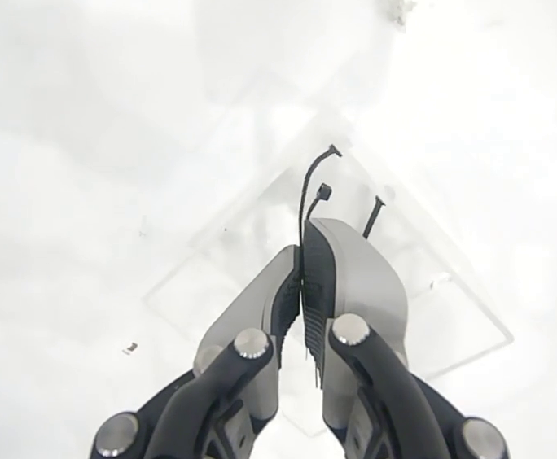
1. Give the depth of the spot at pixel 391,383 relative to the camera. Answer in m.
0.073
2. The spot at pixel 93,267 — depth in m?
0.190
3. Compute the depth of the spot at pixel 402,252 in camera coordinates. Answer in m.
0.153
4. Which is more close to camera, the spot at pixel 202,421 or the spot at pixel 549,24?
spot at pixel 202,421
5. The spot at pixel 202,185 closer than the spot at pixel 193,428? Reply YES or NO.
NO
